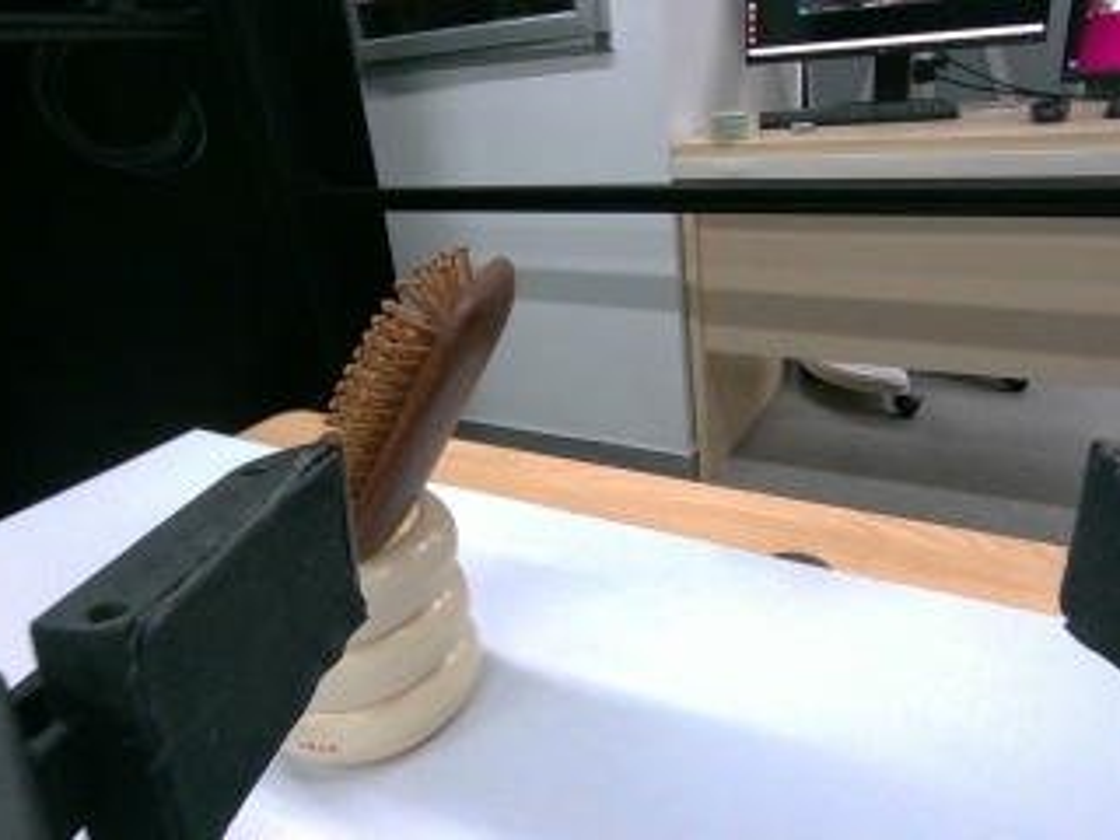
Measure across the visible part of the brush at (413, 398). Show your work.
Real size ≈ 4.7 cm
Edge pixels: (346, 365), (456, 420)
Apparent size = √((456 - 346)² + (420 - 365)²) = 123 px
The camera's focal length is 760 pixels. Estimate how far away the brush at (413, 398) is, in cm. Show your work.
Distance from the camera = focal length × real size / apparent size = 760 × 4.7 / 123 = 29.0 cm
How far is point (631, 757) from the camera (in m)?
0.326
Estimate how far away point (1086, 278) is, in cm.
122.6
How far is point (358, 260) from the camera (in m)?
1.542
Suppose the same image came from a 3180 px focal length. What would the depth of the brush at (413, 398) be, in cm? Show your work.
Distance from the camera = focal length × real size / apparent size = 3180 × 4.7 / 123 = 121.5 cm
